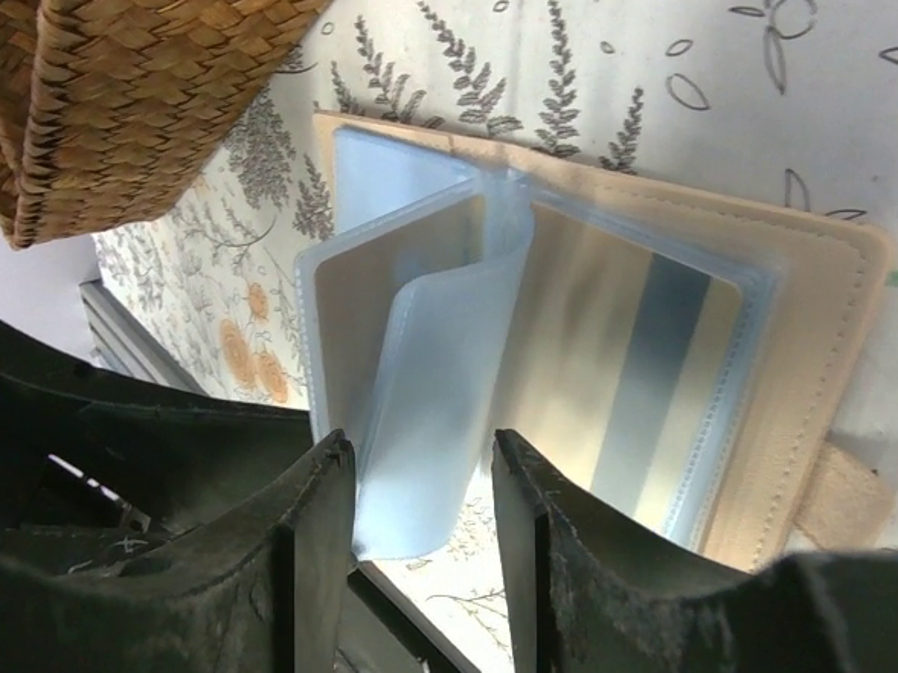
Operator: Forward distance along the approach axis, fingertips to the brown woven basket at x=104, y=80?
a: 10.2 centimetres
b: 15.8 centimetres
Robot: a: 10.2 centimetres
Operator: With respect to the gripper, is the brown woven basket located on the left or on the right?
a: right
b: left
Robot: b: left
